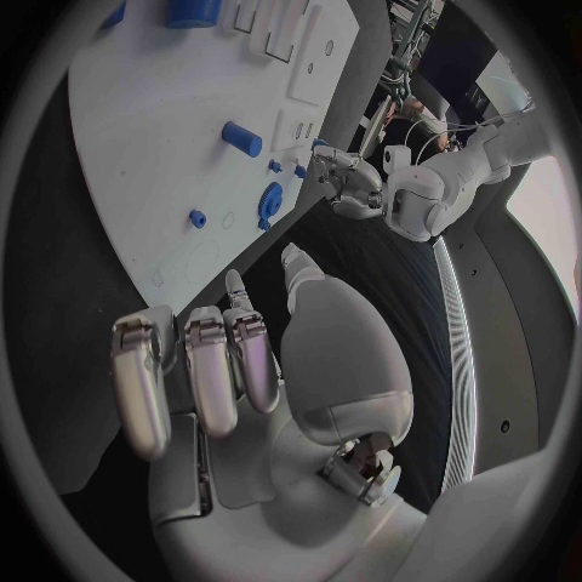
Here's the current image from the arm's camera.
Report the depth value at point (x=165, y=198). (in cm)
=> Estimated at 10.3 cm.
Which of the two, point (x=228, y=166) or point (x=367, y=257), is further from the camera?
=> Farther: point (x=367, y=257)
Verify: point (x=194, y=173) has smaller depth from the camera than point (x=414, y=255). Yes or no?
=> yes
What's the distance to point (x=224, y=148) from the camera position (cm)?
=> It's 12.9 cm away.
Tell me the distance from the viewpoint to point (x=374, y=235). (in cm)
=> Looks like 139.6 cm.
